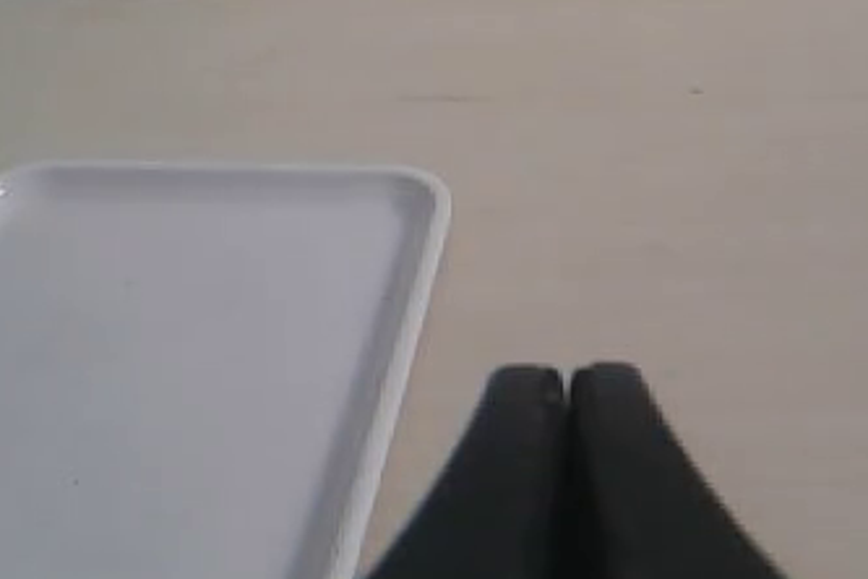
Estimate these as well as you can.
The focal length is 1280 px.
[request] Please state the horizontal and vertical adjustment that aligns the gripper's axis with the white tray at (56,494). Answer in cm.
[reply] Move 14.5 cm to the left and 16.5 cm down.
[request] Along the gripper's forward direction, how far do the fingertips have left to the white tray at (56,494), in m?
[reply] 0.216 m in the pointing direction.
